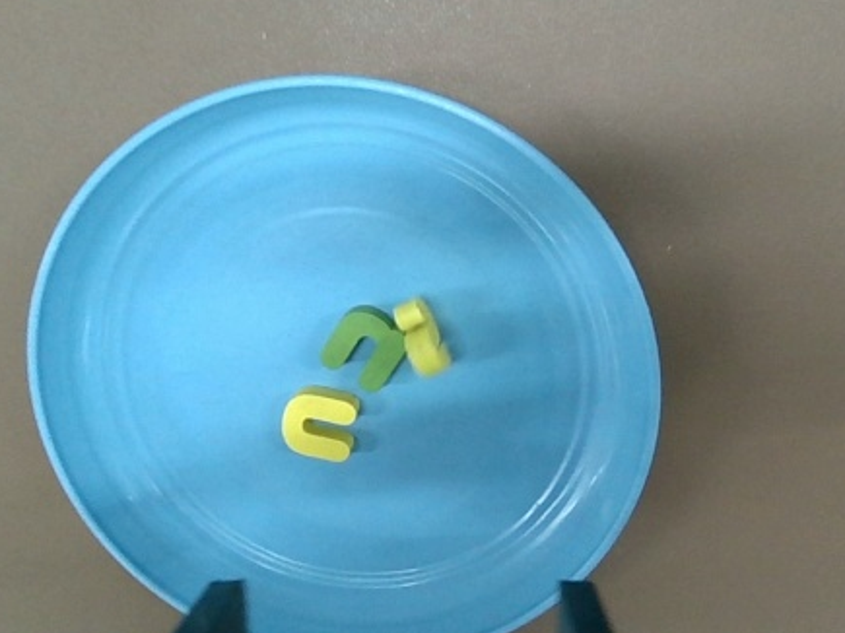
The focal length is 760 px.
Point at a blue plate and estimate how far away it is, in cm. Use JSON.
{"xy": [113, 222], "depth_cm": 22.7}
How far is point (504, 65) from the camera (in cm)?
22.2
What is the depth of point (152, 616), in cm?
29.1
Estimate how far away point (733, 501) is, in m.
0.27
